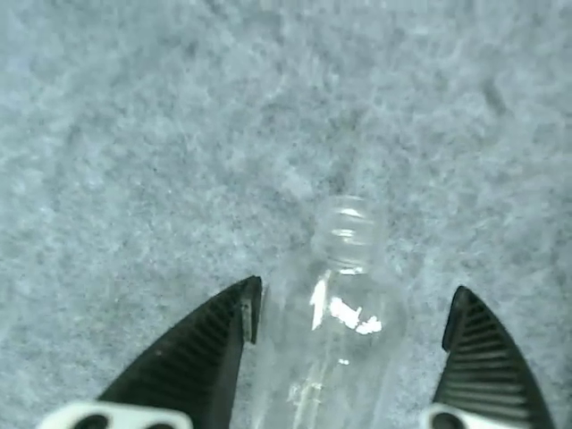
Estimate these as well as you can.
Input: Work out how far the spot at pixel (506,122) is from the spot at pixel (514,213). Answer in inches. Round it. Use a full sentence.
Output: The distance separating the spot at pixel (506,122) and the spot at pixel (514,213) is roughly 1 in.
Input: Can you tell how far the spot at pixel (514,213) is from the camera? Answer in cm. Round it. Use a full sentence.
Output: Seen from the camera, the spot at pixel (514,213) lies at a depth of 13 cm.
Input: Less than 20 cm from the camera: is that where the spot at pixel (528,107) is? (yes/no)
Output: Yes
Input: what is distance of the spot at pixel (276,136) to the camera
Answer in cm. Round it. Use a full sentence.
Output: Looking through the camera, the spot at pixel (276,136) is about 12 cm away.
